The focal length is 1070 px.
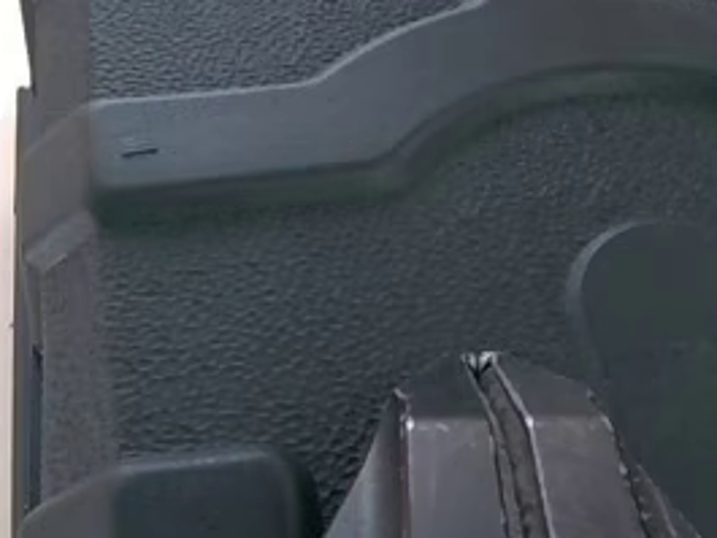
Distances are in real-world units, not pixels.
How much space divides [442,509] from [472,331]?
0.042m

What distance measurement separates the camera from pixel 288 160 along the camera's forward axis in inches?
4.60

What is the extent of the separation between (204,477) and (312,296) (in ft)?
0.074

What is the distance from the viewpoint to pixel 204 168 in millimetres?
116

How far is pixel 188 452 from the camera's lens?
0.096m

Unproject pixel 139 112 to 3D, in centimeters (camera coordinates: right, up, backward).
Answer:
(-2.4, 1.7, -12.2)

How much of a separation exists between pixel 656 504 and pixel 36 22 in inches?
4.11

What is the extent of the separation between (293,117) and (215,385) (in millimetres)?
34

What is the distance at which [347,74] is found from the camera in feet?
0.414

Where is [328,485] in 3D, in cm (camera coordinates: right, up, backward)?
(-0.3, -2.0, -9.7)

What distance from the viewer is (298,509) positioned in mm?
93

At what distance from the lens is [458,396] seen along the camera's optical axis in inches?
3.19

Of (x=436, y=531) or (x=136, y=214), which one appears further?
(x=136, y=214)

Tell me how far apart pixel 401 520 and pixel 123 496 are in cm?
3.5

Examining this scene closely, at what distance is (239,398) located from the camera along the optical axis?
0.101 metres

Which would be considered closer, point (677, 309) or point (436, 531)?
point (436, 531)

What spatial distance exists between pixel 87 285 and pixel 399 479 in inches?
1.99

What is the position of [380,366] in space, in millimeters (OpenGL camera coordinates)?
(2, -9, -103)

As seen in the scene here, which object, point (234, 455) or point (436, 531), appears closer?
point (436, 531)

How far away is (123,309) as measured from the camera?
106mm

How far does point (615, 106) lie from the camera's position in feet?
0.421
